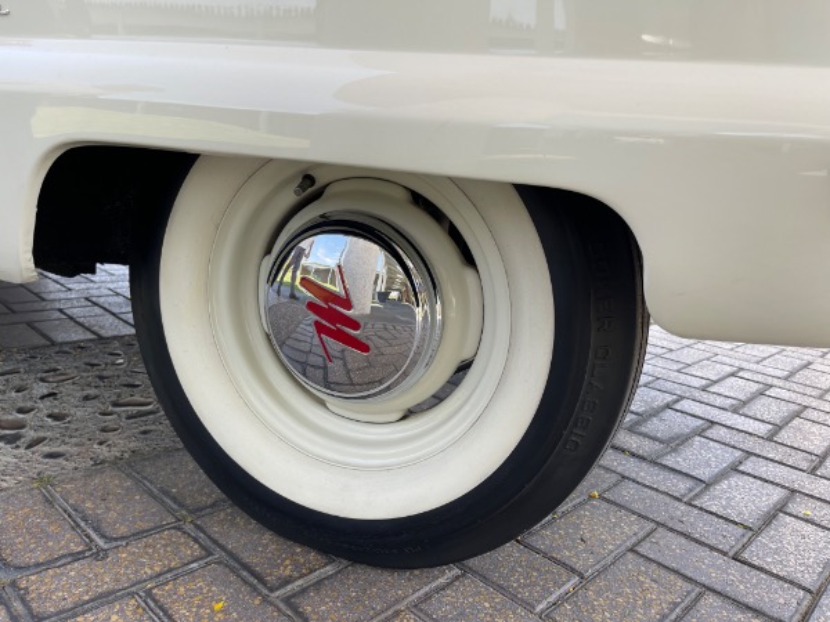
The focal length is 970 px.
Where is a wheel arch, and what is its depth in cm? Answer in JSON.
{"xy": [141, 190], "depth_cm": 109.2}
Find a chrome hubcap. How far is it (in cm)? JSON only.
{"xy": [352, 308], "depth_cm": 107.0}
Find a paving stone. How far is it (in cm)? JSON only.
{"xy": [107, 572], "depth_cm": 108.2}
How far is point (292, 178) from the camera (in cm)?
110.2
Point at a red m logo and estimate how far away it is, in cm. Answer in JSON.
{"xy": [334, 315], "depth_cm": 108.2}
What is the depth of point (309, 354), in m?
1.11
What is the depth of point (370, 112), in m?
0.87
